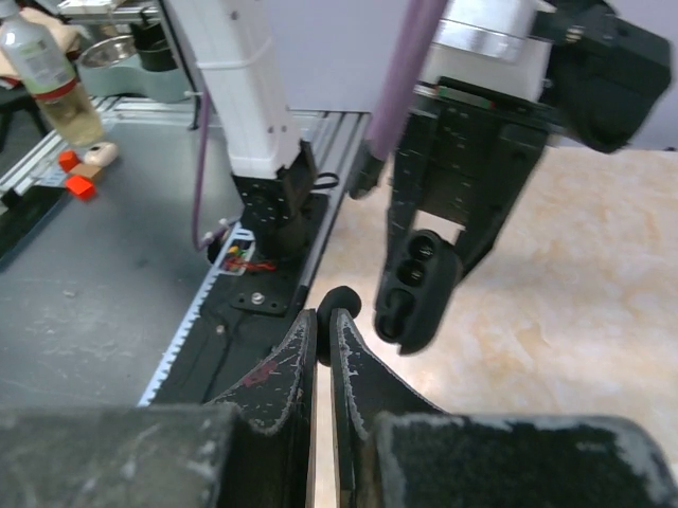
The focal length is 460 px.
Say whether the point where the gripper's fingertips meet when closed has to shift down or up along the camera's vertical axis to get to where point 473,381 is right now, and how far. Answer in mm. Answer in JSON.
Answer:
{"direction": "down", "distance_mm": 101}

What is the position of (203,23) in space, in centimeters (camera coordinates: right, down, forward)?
(-10.5, -17.9, 35.4)

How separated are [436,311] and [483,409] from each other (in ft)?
0.741

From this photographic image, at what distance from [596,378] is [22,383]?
0.592 meters

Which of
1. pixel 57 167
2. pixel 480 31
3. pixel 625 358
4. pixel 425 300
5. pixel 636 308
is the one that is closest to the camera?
pixel 480 31

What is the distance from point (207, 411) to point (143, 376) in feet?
1.661

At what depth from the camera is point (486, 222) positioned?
9.50 inches

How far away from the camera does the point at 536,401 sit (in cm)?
41.7

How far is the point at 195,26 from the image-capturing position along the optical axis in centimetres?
35.9

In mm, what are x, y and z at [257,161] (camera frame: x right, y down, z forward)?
(-77, -88, 438)

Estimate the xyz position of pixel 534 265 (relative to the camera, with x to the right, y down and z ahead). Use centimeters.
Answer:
(22.2, 1.3, 51.9)

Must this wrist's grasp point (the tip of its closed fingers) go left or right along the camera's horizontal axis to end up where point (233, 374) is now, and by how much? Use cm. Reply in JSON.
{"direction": "left", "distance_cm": 10.6}

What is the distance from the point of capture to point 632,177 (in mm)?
588

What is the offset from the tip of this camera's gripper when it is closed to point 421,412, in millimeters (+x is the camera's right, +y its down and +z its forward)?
(17, 4, -75)

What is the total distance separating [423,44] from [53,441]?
120 millimetres

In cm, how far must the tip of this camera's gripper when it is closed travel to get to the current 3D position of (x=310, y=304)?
38.0

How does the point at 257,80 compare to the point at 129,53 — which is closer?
the point at 257,80

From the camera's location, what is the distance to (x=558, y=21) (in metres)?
0.182

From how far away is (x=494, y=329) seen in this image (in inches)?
18.59

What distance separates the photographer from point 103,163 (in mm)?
739

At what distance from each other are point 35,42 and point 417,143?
2.319 feet

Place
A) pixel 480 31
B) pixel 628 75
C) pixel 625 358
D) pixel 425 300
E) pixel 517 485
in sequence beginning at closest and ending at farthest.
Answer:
1. pixel 517 485
2. pixel 480 31
3. pixel 425 300
4. pixel 628 75
5. pixel 625 358

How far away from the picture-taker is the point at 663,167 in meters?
0.593

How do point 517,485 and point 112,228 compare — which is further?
point 112,228

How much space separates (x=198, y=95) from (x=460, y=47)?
0.751 meters

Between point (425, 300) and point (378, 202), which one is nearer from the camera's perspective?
point (425, 300)

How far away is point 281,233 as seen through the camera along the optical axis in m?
0.522
